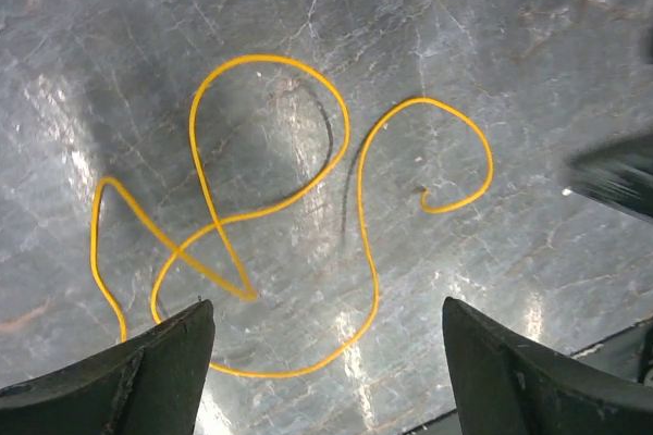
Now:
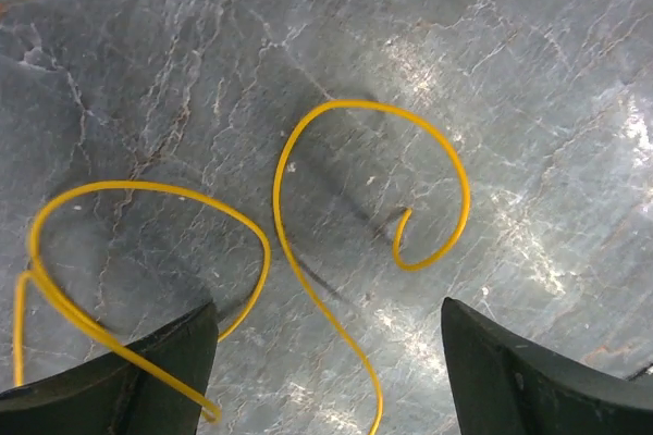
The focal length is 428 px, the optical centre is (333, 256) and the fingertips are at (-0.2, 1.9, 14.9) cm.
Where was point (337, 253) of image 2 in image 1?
[377, 198]
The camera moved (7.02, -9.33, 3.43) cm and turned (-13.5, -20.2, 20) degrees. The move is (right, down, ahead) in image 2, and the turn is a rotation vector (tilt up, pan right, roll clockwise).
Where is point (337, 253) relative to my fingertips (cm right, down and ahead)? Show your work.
Same point in image 1: (377, 198)
Lens distortion: small
Corrected for the turn = (377, 198) rotated by (13.5, 20.2, -20) degrees = (501, 36)
Shift in y = 36 - 253 = -217 px
Pixels from centre = 36 - 256 = -220 px
Depth = (focal length × move down - pixels from centre × move ahead) / shift = (428 × (-9.33) - (-220) × 3.43) / (-217) = (-3993.24 - (-754.6)) / (-217) = -3238.64 / (-217) = 14.9 cm
Right of the camera = (x - centre x) × depth / focal length = (337 - 333) × 14.9 / 428 = 0.1 cm
Down from the camera = (y - centre y) × depth / focal length = (253 - 256) × 14.9 / 428 = -0.1 cm
Offset = (right, down, depth) - fingertips = (0.1, -0.1, 14.9) - (-0.2, 1.9, 14.9) = (0.3, -2.0, 0.0) cm
Between the fingers? no
